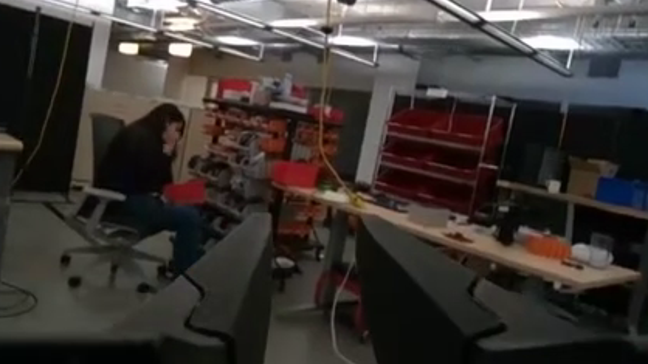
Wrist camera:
Q1. Which is farther away in this picture, the spot at (602, 329) or the spot at (67, 349)?
A1. spot at (602, 329)

Q2. How far is the spot at (537, 62) from where the picture was taken, in metres?
A2. 5.72

Q3. Tell me how far into the scene the spot at (47, 152) sits, measured from the camera. Answer in metres.
A3. 4.56

